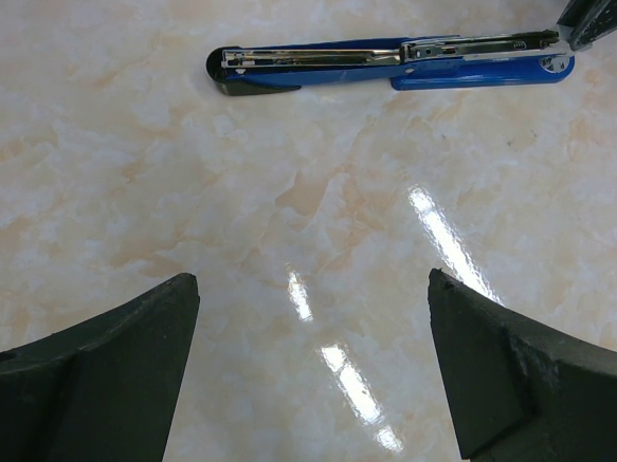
What is the depth value of pixel (525, 40)? Answer in a sentence. By my estimate, pixel (525, 40) is 0.300 meters from the camera.
Camera-to-pixel (37, 416) range? Answer in a sentence. The image puts pixel (37, 416) at a depth of 0.065 meters.
Work out how far pixel (204, 204) is from the camera's viewpoint. Answer in a sentence. From the lens, pixel (204, 204) is about 0.297 meters away.
distance from camera to pixel (240, 253)? Answer in a sentence. Pixel (240, 253) has a depth from the camera of 0.295 meters.
